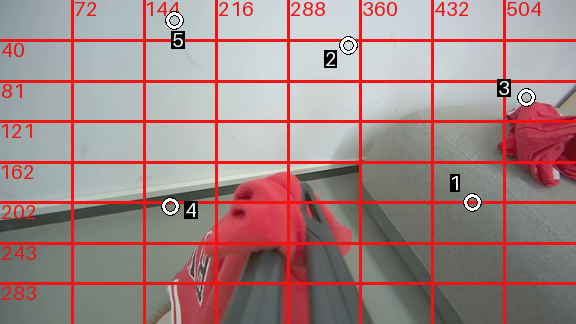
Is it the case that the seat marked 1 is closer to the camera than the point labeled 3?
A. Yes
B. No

A.

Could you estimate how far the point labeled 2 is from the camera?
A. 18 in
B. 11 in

A.

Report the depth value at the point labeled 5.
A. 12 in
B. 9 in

A.

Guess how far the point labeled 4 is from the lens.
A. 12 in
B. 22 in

B.

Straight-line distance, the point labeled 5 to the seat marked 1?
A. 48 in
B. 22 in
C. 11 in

B.

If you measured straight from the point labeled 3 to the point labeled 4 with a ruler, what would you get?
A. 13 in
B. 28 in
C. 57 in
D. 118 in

C.

